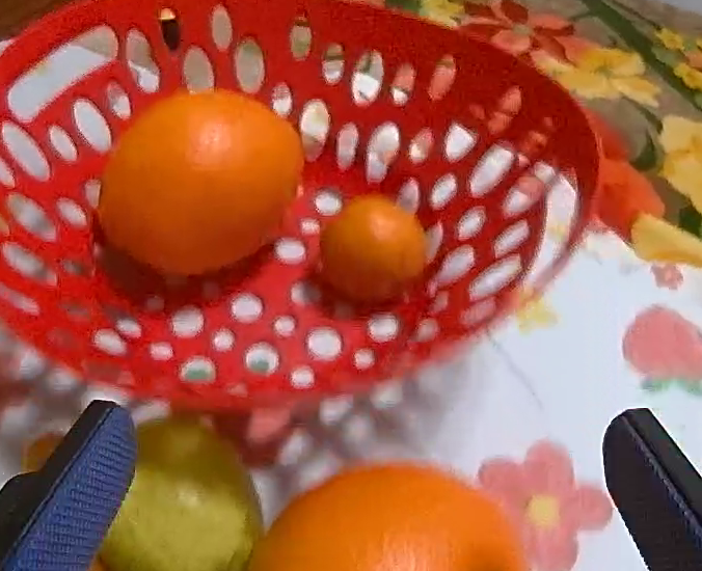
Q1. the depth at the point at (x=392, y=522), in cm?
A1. approximately 15.2 centimetres

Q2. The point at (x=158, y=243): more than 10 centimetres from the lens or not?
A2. yes

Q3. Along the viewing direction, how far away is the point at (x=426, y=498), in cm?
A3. approximately 16.1 centimetres

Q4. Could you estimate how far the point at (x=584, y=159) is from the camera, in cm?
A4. approximately 21.0 centimetres

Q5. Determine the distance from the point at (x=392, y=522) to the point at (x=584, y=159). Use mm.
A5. approximately 138 millimetres

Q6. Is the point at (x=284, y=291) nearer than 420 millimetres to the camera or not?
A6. yes

